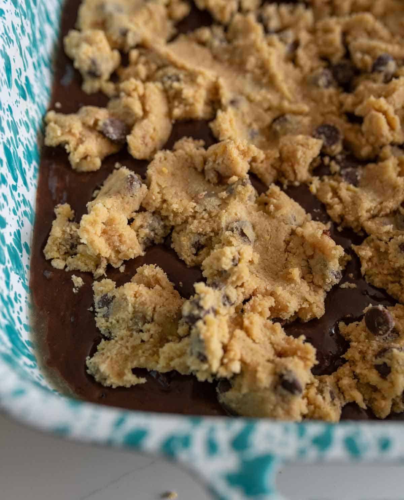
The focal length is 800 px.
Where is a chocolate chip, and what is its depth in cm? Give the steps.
Pixel: (379, 321)
Edge pixels: (367, 310), (390, 331)
Size in pixels = sqrt((390 - 367)^2 + (331 - 310)^2) = 31 px
Actual size: about 1.0 cm
Distance from the camera = focal length * actual size / size in pixels = 800 * 1.0 / 31 = 25.8 cm
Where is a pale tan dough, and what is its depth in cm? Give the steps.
Pixel: (243, 231)
Edge pixels: (153, 160), (324, 294)
Size in pixels = sqrt((324 - 153)^2 + (294 - 160)^2) = 217 px
Actual size: about 7.5 cm
Distance from the camera = focal length * actual size / size in pixels = 800 * 7.5 / 217 = 27.6 cm
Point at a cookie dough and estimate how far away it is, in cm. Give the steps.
Pixel: (105, 228)
Edge pixels: (52, 260), (146, 191)
Size in pixels = sqrt((146 - 52)^2 + (260 - 191)^2) = 117 px
Actual size: about 4.1 cm
Distance from the camera = focal length * actual size / size in pixels = 800 * 4.1 / 117 = 28.0 cm
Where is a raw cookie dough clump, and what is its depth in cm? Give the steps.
Pixel: (134, 325)
Edge pixels: (111, 385), (156, 266)
Size in pixels = sqrt((156 - 111)^2 + (385 - 266)^2) = 127 px
Actual size: about 4.2 cm
Distance from the camera = focal length * actual size / size in pixels = 800 * 4.2 / 127 = 26.5 cm
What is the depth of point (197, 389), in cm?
25.7
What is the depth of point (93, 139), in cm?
29.6
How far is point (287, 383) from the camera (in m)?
0.24
